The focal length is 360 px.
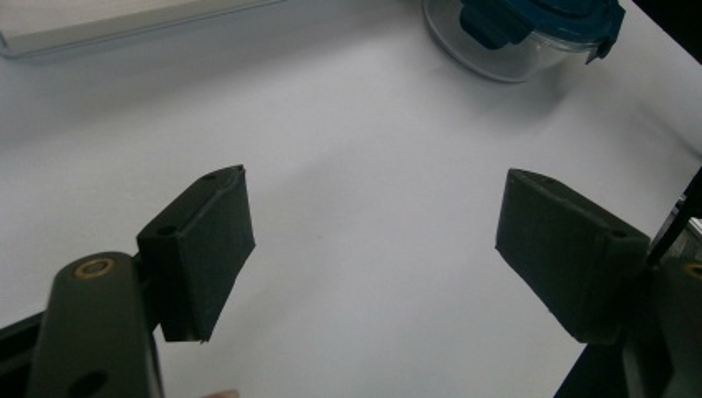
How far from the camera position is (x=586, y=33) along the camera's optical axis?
0.235m

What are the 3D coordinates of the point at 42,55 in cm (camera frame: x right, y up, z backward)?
(-15.2, 7.1, -17.6)

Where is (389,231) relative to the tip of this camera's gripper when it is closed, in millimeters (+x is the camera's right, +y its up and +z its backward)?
(12, -16, -88)

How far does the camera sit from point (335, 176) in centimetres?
20.3

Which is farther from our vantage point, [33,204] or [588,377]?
[588,377]

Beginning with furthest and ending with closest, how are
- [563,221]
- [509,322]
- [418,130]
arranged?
[418,130] → [509,322] → [563,221]

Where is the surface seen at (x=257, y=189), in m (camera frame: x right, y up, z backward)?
(-0.048, 0.005, -0.184)

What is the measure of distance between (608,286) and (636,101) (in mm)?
389

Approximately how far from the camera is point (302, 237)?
181 millimetres

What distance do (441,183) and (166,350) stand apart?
171mm

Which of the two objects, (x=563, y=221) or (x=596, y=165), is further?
(x=596, y=165)

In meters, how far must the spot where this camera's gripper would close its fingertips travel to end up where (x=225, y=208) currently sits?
0.046

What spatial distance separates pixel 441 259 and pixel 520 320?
58 millimetres

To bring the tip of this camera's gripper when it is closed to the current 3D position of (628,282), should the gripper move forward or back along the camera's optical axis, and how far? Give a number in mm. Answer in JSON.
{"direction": "back", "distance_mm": 37}

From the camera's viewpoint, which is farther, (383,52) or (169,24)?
(383,52)

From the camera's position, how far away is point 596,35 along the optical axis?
23.9 centimetres

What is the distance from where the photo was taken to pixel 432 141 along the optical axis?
24.1 centimetres

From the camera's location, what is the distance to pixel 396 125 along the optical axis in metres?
0.236

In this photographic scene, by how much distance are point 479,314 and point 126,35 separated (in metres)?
0.247

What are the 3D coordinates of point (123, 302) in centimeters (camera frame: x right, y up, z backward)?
(-3.9, -1.7, -6.0)

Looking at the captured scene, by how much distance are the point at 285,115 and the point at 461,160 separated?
12.0 centimetres

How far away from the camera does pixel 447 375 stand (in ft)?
0.579

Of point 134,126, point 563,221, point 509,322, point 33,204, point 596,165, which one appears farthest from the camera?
point 596,165

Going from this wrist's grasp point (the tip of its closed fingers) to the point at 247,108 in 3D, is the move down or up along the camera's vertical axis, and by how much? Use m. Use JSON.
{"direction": "up", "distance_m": 0.053}

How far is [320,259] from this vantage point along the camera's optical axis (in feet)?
0.589

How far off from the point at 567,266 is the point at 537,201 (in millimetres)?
18

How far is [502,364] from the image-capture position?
18.9 cm
